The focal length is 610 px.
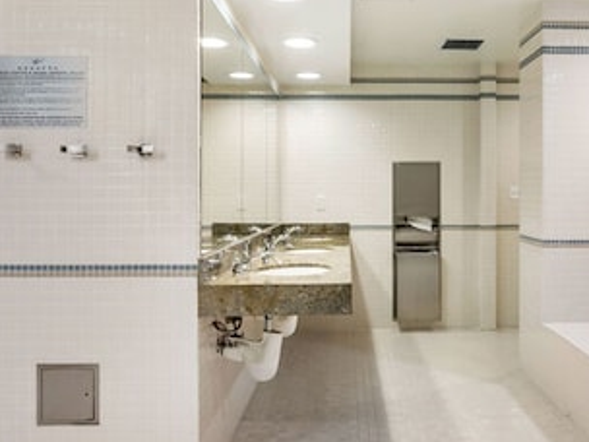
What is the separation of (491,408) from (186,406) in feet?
6.40

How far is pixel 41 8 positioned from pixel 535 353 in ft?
11.7

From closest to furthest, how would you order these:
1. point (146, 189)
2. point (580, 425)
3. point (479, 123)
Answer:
point (146, 189) < point (580, 425) < point (479, 123)

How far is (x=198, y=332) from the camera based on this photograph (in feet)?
8.77

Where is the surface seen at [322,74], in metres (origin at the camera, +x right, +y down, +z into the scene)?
(0.26, -1.29, 5.25)

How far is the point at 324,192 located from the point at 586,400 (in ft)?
10.6

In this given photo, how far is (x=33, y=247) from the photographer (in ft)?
8.88

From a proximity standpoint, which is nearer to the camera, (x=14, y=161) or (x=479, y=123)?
(x=14, y=161)

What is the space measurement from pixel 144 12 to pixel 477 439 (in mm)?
2664

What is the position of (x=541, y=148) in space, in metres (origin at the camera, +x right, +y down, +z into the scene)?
(1.66, -0.49, 3.89)

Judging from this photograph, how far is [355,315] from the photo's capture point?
587cm

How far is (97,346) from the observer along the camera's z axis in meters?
2.70

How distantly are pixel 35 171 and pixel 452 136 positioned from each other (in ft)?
13.4

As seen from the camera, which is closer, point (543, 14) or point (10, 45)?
point (10, 45)

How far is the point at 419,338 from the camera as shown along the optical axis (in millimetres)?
5505

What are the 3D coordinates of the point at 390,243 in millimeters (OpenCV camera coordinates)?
(947, 211, 5836)

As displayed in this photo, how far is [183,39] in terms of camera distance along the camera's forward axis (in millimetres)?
2623

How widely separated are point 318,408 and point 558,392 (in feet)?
4.81

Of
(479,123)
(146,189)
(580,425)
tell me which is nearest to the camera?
(146,189)

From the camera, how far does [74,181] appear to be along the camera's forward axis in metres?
2.69

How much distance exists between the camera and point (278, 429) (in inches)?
135

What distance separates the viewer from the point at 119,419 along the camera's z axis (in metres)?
2.70

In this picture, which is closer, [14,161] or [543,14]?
[14,161]
